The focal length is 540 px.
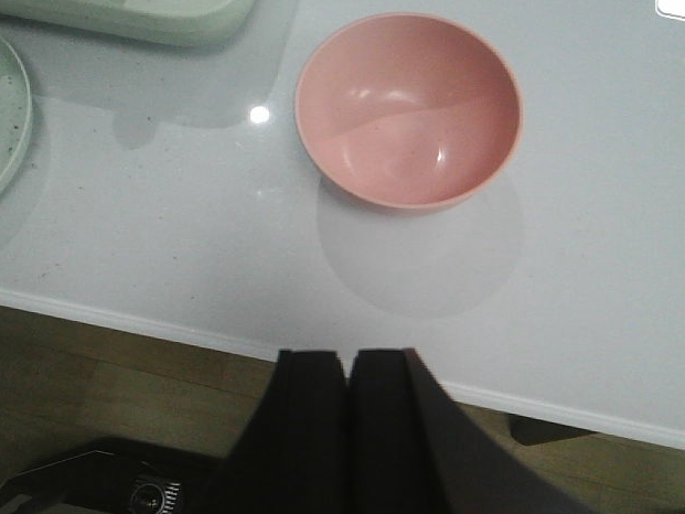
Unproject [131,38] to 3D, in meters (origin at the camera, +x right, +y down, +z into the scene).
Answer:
(-0.145, -0.151, 0.373)

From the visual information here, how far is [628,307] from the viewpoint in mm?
348

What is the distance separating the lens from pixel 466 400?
32.9 centimetres

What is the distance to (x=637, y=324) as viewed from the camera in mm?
345

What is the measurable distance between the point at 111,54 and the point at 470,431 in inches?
16.12

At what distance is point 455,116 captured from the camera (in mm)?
371

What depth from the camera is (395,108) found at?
14.89 inches

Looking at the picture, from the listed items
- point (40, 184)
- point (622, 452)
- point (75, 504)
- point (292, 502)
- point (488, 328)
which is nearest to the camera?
point (292, 502)

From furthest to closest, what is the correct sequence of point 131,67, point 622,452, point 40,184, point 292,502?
point 622,452
point 131,67
point 40,184
point 292,502

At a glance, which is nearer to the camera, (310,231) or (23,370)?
(310,231)

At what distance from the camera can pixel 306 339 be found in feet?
1.107

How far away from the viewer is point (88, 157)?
14.66 inches

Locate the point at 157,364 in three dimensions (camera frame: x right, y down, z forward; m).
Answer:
(-0.377, 0.218, 1.112)

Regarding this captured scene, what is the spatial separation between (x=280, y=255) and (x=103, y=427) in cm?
89.8

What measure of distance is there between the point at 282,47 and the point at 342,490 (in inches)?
15.16

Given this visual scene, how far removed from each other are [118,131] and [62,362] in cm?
89.3

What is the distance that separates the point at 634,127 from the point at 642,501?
0.913 m

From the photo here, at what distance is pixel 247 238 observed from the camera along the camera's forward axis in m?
0.358

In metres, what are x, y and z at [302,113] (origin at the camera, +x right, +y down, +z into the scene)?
(-0.024, -0.086, 0.322)

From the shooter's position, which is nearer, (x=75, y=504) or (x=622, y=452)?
(x=75, y=504)

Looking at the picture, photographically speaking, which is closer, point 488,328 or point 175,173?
point 488,328

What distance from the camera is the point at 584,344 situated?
340 mm

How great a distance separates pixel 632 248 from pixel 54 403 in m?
1.092
